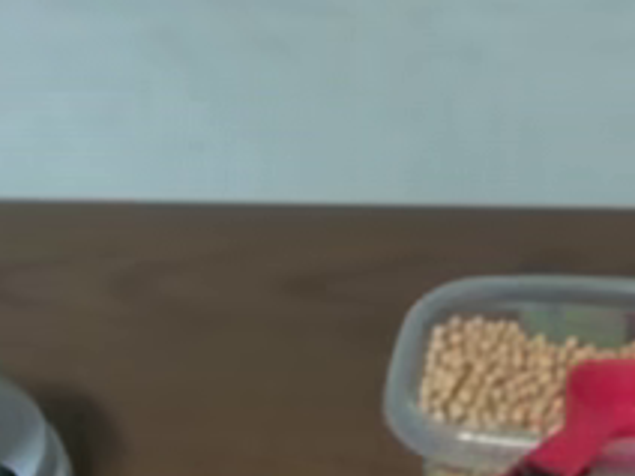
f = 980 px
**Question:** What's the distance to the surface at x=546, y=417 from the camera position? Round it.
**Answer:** Roughly 39 centimetres from the viewpoint.

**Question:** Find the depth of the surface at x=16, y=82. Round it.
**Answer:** Around 67 centimetres.

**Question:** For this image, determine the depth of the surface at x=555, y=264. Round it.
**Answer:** Looks like 58 centimetres.

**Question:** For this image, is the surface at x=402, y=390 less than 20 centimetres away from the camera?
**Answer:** no

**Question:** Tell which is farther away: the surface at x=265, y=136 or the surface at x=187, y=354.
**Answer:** I'd go with the surface at x=265, y=136.

